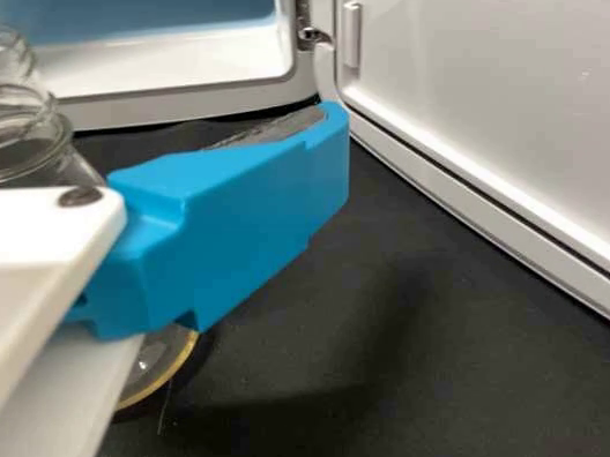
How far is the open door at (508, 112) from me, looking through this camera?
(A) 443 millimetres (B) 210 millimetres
B
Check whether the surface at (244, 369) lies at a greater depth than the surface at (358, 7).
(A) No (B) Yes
A
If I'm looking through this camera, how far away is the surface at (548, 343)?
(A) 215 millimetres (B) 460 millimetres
A
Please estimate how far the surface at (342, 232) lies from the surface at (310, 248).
21 millimetres
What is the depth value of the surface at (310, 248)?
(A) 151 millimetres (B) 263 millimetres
B
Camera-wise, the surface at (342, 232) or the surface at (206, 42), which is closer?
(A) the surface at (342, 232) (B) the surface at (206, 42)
A
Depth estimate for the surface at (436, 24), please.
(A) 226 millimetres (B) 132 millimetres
A
